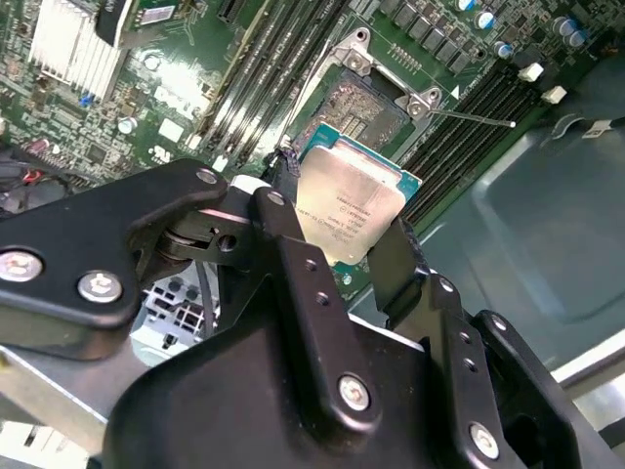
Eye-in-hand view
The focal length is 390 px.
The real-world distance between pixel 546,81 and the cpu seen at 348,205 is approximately 6.0 inches.
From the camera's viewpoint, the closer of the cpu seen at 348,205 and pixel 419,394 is pixel 419,394.
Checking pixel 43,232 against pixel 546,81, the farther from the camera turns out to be pixel 546,81.
